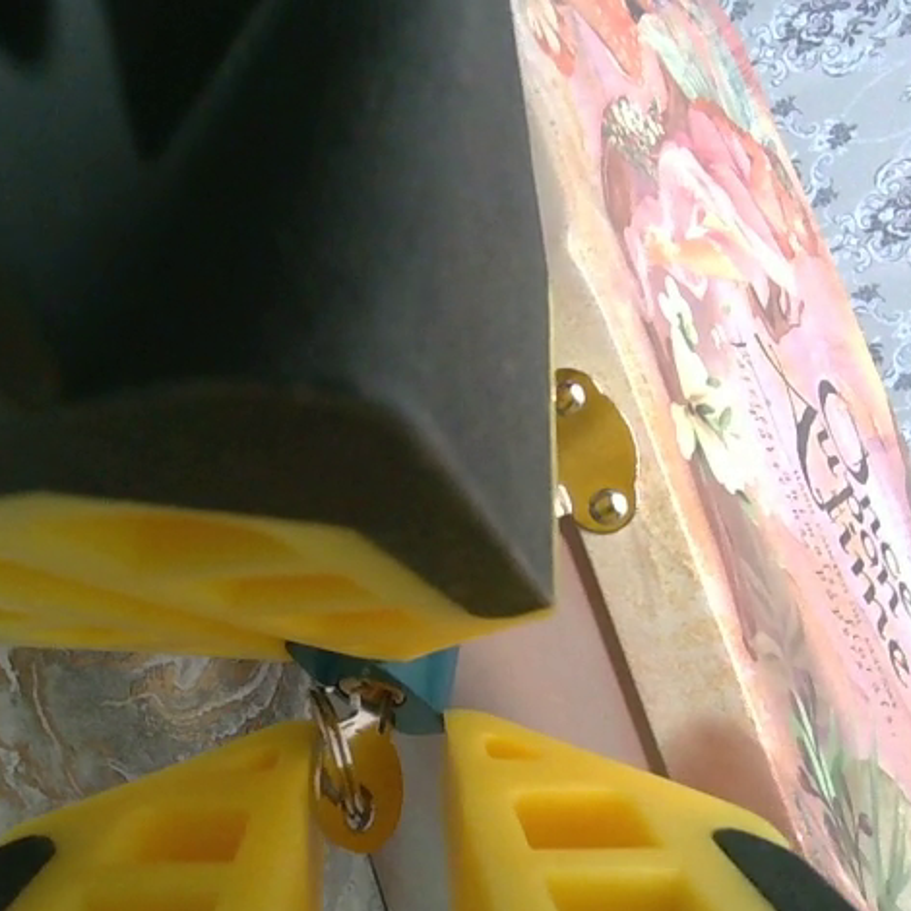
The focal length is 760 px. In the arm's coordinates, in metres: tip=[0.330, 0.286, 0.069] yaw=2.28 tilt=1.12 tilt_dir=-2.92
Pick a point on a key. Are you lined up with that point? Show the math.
Key: at (355, 791)
Spot straight below the gripper: (381, 752)
Offset right in the image: about -0.008 m
Offset up in the image: about -0.005 m
Image right, in the arm's axes = (cos(yaw), sin(yaw)) = (cos(2.28), sin(2.28)) = (-0.651, 0.759)
Image up, in the arm's axes = (-sin(yaw), cos(yaw)) = (-0.759, -0.651)
Move = offset right * image right + offset up * image up = -0.008 * (-0.651, 0.759) + (-0.005) * (-0.759, -0.651) = (0.009, -0.003) m
Goal = tip + move = (0.330, 0.286) + (0.009, -0.003) = (0.339, 0.283) m
Length of the move = sqrt(0.009^2 + (-0.003)^2) = 0.009 m
Lined up (within 0.02 m)? 0.009 < 0.02, so yes
